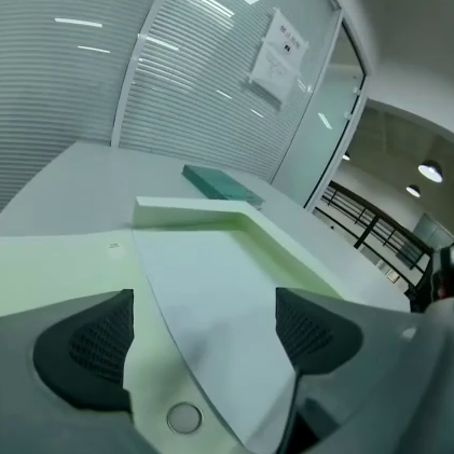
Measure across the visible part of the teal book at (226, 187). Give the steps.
True size ~ 24.6 cm
Endpoints: (184, 176), (258, 195)
Size in pixels = sqrt((258 - 184)**2 + (195 - 176)**2) = 76 px
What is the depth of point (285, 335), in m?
0.075
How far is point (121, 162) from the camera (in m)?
0.458
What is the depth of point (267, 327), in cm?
16.3
